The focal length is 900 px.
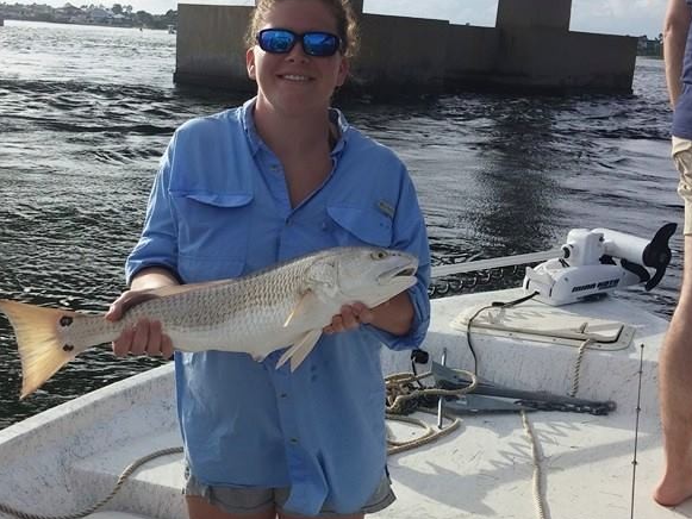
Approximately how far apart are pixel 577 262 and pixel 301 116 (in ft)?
12.6

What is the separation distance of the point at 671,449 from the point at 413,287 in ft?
6.29

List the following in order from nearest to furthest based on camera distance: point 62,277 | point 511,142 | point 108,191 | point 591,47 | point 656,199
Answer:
point 62,277
point 108,191
point 656,199
point 511,142
point 591,47

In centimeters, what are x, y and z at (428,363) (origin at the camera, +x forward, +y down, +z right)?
(561, 64, 50)

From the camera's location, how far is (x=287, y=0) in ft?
8.97

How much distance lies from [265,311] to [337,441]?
498mm

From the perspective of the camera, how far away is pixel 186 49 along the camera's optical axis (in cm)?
3604

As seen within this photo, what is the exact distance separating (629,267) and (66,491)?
3962 mm

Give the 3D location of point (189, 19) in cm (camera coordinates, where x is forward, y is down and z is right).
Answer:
(3532, -951, -618)

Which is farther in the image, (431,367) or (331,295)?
(431,367)

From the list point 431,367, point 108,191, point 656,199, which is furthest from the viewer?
point 656,199

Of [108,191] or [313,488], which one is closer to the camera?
[313,488]

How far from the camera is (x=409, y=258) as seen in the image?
8.57ft

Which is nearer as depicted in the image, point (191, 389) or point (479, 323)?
point (191, 389)

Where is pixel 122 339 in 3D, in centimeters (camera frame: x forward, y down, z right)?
(269, 24, -68)

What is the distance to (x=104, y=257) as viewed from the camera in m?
11.0

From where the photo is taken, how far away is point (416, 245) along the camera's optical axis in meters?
2.83

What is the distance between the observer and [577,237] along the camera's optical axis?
6.10m

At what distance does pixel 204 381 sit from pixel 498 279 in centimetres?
921

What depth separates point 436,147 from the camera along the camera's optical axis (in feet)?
79.9

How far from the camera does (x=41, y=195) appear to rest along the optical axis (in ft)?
47.4

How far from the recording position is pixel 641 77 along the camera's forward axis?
76.9 metres

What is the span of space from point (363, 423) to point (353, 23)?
1.27 meters
